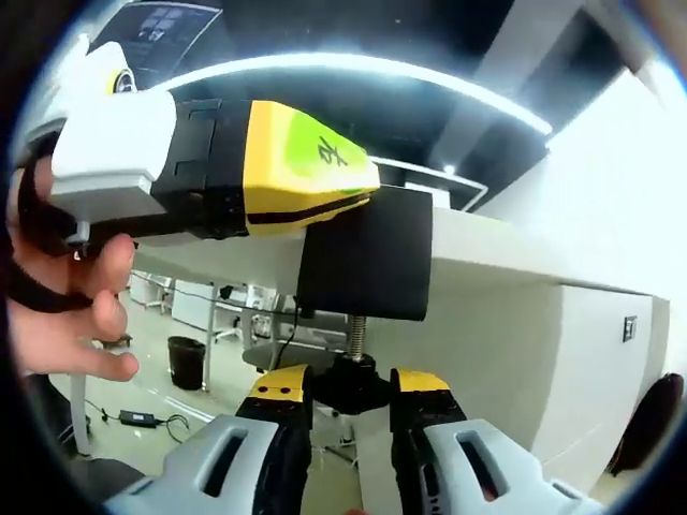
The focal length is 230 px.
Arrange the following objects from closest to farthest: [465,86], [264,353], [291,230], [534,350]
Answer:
[291,230] < [534,350] < [264,353] < [465,86]

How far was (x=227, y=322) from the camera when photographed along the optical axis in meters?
1.910

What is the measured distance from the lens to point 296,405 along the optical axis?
0.071 m

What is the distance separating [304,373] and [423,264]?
0.234 ft

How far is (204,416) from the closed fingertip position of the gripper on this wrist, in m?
1.189

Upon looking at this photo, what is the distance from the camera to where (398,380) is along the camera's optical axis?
0.281 feet

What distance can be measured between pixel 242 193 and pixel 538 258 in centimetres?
13.5

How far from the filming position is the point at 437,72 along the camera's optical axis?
52.21 inches

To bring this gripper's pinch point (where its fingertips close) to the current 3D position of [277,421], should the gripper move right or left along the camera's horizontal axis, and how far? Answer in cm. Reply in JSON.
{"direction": "left", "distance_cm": 3.8}

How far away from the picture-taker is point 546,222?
1792 millimetres

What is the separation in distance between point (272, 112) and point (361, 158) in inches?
1.28

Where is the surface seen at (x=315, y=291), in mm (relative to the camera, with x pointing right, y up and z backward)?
(-14, -12, -80)

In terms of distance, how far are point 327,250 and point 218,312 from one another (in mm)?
2313

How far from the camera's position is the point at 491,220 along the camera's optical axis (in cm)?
9.4

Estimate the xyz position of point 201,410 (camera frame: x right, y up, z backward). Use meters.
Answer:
(-0.779, -0.775, -0.754)

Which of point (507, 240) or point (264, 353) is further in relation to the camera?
point (264, 353)

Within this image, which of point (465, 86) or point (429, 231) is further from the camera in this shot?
point (465, 86)

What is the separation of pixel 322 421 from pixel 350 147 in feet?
4.113

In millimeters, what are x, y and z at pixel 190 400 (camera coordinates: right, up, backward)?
(-882, -768, -791)

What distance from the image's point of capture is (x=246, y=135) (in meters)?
0.041

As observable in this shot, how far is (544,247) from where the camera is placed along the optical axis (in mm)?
95

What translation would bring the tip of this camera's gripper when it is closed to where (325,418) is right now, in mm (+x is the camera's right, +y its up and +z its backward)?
(-161, -796, -844)

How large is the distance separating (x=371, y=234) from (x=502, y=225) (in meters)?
0.069

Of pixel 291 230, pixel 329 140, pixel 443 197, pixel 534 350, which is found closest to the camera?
pixel 329 140

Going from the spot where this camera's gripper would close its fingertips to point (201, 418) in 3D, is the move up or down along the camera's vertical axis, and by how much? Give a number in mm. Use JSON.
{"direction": "down", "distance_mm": 717}

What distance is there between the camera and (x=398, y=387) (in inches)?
3.15

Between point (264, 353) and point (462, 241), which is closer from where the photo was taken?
point (462, 241)
